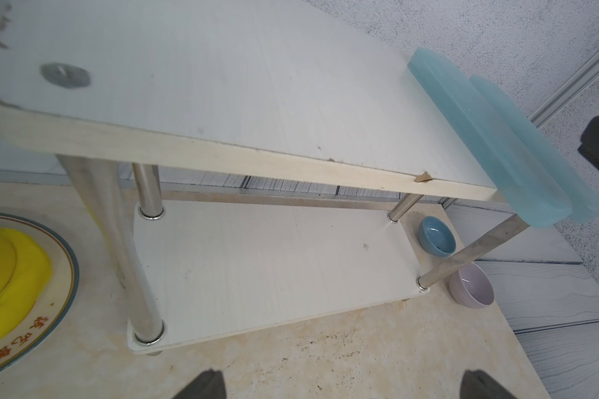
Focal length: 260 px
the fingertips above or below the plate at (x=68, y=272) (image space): Below.
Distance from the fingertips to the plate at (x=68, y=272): 40.1 cm.
